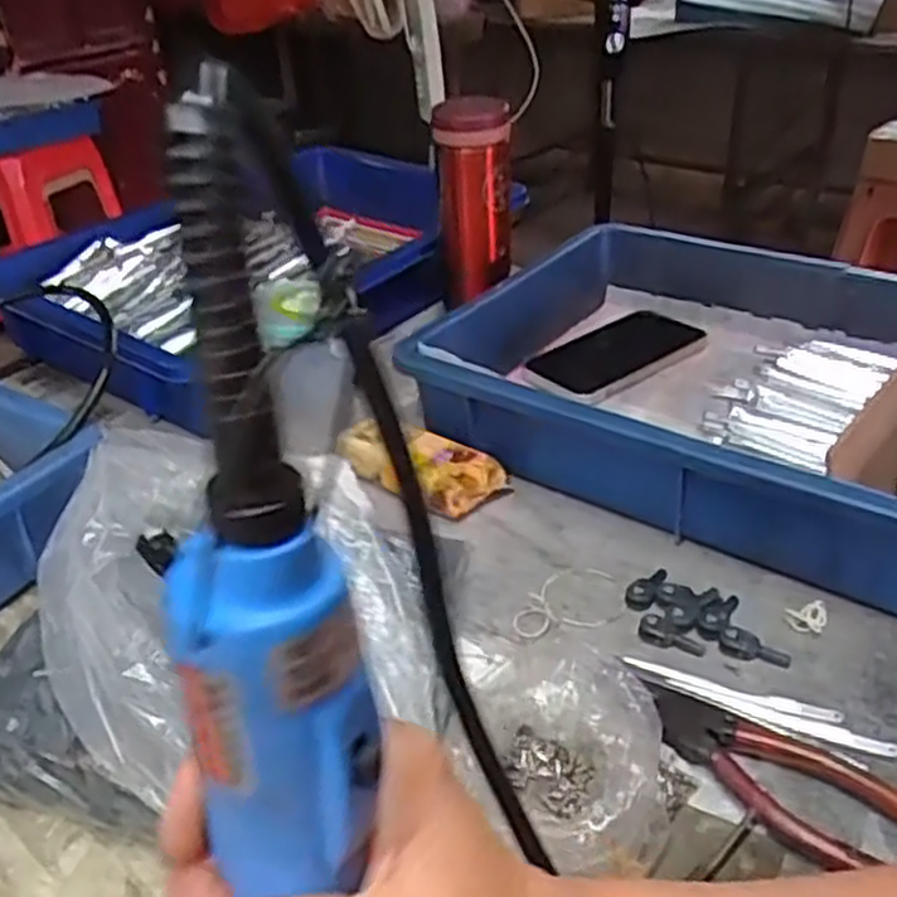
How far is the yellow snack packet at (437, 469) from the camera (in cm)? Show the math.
Edge pixels: (346, 430), (493, 498)
Physical size ~ 10.7 cm
Apparent size = sqrt((493 - 346)**2 + (498 - 430)**2) = 162 px
Focal length ~ 890 px
Distance from the camera = focal length * physical size / apparent size = 890 * 10.7 / 162 = 58.8 cm
